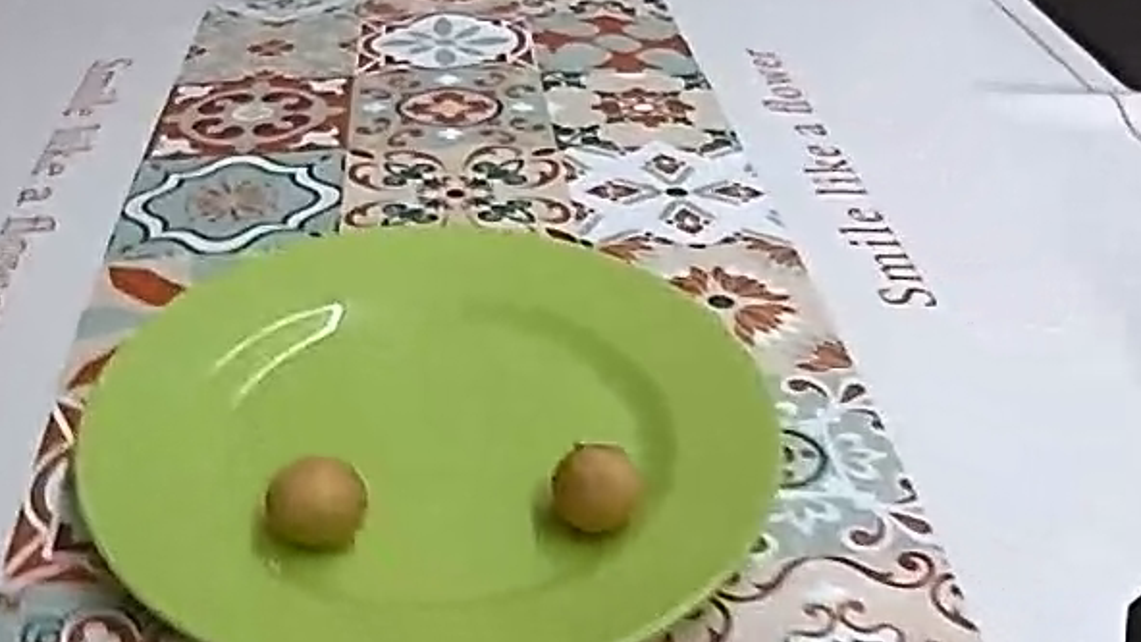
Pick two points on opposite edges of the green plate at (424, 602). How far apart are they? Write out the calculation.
Physical span: about 21.5 cm
Edge pixels: (72, 462), (783, 462)
Span in pixels = 783 - 72 = 711 px
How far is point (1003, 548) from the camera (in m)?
0.359
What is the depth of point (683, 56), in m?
0.654
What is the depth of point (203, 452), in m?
0.360
